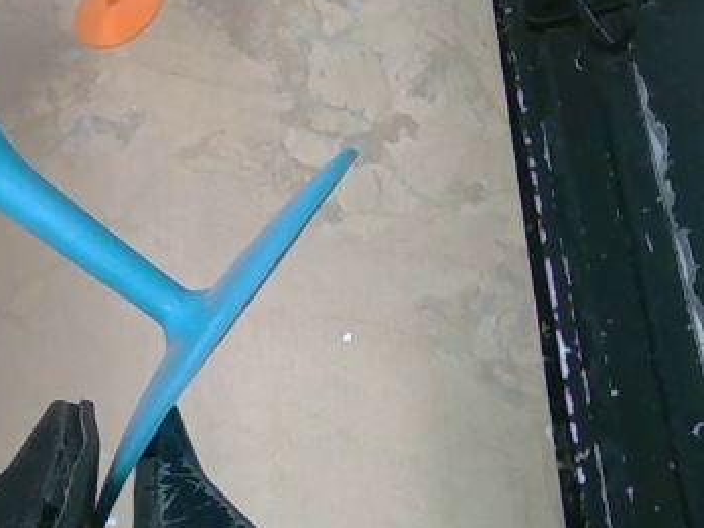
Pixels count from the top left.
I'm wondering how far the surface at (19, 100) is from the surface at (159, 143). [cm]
13.8 cm
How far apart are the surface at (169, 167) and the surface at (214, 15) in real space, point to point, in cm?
12.9 cm
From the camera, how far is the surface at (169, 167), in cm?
56.9 cm
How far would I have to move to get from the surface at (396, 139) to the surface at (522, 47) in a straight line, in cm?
9.0 cm
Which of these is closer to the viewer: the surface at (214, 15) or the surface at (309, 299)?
the surface at (309, 299)
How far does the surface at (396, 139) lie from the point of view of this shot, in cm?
54.2 cm
